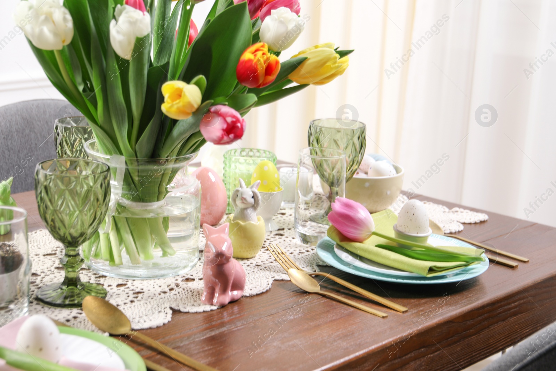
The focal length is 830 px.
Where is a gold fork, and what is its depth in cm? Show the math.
Position in the image: (292, 264)
Edges: (267, 248), (406, 310)
Size in pixels = sqrt((406 - 267)^2 + (310 - 248)^2) = 152 px
True size ≈ 21.5 cm
Depth = focal length * true size / size in pixels = 830 * 21.5 / 152 = 117.4 cm
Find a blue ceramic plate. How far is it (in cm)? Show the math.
Position in the image: (450, 277)
Edges: (319, 256), (483, 271)
Size in pixels = sqrt((483 - 319)^2 + (271 - 256)^2) = 165 px
True size ≈ 22.5 cm
Depth = focal length * true size / size in pixels = 830 * 22.5 / 165 = 113.2 cm
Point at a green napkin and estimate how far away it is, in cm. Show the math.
Position in the image: (393, 256)
Edges: (327, 231), (476, 263)
Size in pixels = sqrt((476 - 327)^2 + (263 - 231)^2) = 152 px
True size ≈ 21.3 cm
Depth = focal length * true size / size in pixels = 830 * 21.3 / 152 = 116.3 cm
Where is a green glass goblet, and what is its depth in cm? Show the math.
Position in the image: (71, 219)
Edges: (69, 306), (73, 158)
Size in pixels = sqrt((73 - 69)^2 + (306 - 158)^2) = 148 px
True size ≈ 17.8 cm
Depth = focal length * true size / size in pixels = 830 * 17.8 / 148 = 99.8 cm
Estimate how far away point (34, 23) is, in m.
0.930
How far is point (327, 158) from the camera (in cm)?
123.1
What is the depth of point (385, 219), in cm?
129.9
